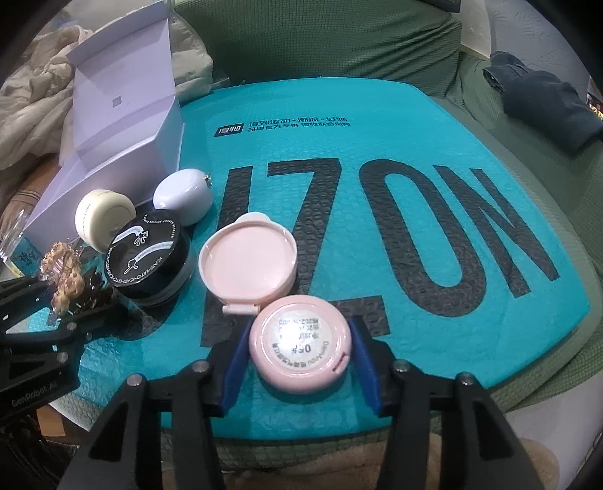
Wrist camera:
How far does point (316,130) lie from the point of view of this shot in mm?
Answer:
263 mm.
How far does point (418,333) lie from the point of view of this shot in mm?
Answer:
123 mm.
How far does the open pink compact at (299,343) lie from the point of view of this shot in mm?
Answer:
97 mm.
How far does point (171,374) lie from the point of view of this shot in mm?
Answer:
112 mm.
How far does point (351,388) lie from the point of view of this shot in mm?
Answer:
108 mm.
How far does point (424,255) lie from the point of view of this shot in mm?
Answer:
154 mm.
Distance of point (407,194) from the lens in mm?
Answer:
193 mm.
